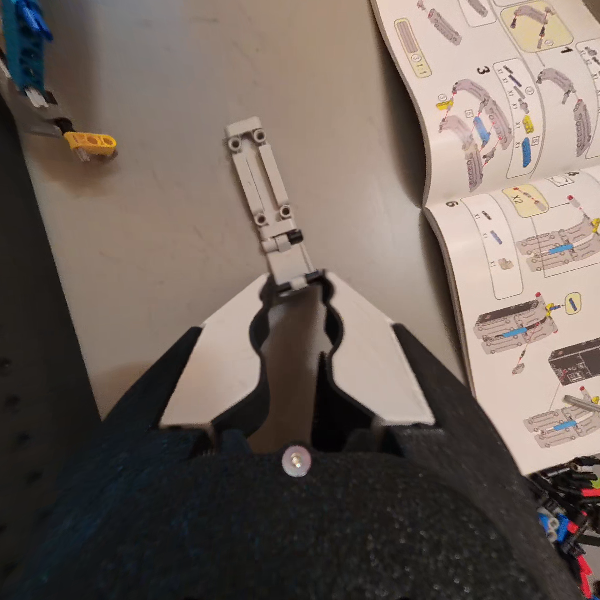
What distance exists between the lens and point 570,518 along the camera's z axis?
16.4 centimetres

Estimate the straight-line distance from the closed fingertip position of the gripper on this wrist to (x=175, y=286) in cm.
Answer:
7.9

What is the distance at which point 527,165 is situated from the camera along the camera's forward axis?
0.157 m

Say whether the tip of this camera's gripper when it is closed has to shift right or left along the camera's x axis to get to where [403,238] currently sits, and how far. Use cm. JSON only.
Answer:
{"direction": "right", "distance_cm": 6.9}

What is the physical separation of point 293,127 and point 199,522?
0.194 meters

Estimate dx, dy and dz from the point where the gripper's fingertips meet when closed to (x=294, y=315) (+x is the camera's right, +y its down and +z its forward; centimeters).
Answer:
(-0.3, 2.5, 1.1)

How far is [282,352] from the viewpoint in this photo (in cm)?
16.3

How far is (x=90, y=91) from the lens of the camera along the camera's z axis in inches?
6.28

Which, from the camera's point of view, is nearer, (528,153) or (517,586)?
(517,586)

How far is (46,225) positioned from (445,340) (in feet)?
0.872

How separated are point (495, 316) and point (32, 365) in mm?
274

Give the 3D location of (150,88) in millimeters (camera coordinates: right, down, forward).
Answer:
(-96, -135, 161)

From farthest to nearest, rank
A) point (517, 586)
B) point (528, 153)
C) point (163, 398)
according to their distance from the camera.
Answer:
1. point (528, 153)
2. point (163, 398)
3. point (517, 586)

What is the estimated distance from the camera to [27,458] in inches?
5.43

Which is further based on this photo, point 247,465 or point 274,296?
point 274,296

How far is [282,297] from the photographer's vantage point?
0.163 m

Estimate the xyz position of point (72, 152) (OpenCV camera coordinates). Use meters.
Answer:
(-0.144, -0.093, 0.159)

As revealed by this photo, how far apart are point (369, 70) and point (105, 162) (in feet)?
0.593

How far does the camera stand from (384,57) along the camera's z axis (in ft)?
0.545

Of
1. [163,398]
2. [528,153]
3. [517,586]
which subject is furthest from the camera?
[528,153]

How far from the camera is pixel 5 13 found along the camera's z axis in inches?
3.33

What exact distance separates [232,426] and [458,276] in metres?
0.151

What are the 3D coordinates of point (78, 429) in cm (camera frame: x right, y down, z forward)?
(-13.0, 7.6, 14.8)

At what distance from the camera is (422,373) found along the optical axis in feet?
0.246

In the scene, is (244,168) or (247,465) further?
(244,168)

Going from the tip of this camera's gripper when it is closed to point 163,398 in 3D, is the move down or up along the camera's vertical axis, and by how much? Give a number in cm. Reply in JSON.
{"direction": "down", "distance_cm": 4.2}

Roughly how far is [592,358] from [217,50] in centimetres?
31.6
